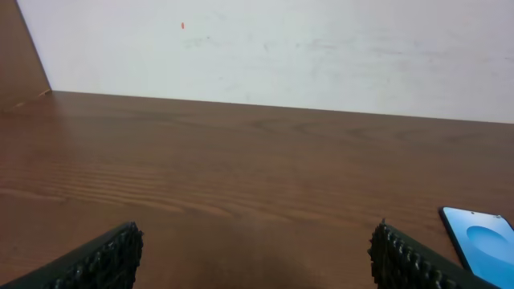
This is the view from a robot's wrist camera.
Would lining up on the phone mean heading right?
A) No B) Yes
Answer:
B
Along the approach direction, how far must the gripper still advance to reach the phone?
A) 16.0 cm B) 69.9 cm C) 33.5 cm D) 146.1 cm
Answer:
A
